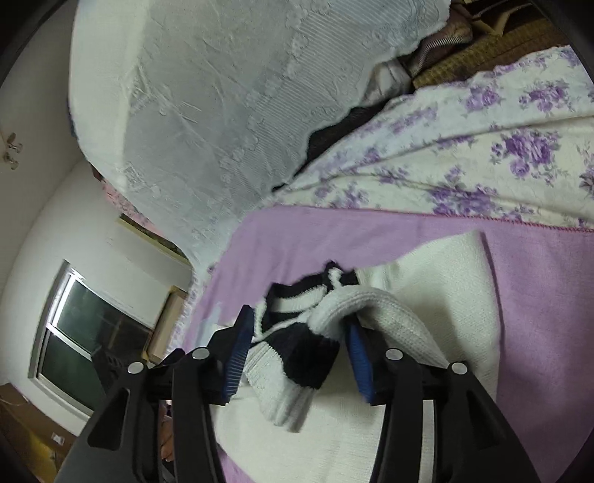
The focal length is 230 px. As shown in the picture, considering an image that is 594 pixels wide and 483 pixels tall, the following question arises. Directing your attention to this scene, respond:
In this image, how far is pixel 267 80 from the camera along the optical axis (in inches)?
14.54

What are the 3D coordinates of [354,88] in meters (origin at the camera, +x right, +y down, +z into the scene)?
(0.101, -0.301, 0.329)

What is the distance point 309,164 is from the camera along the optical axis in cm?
53.5

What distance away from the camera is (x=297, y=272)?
0.318 meters

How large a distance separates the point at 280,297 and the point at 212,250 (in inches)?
28.16

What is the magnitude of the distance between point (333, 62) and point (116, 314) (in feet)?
7.073

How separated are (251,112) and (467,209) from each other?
48.9 centimetres

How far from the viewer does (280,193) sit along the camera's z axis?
0.532m

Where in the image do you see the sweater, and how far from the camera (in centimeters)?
[446,297], 11.2 centimeters

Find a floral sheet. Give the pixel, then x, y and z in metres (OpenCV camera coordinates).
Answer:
(483, 149), at (0.151, -0.085, 0.127)

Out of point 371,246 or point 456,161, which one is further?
point 371,246

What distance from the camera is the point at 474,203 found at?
0.135 m

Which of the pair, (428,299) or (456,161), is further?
(456,161)

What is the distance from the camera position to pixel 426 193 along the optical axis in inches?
7.08

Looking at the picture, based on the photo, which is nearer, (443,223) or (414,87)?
(443,223)

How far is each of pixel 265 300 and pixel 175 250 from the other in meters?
1.654

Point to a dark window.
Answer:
[85,327]

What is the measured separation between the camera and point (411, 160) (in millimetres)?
198

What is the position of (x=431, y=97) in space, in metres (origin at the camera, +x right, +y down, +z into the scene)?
(0.160, -0.187, 0.194)

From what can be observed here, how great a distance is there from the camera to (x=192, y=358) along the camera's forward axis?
71mm
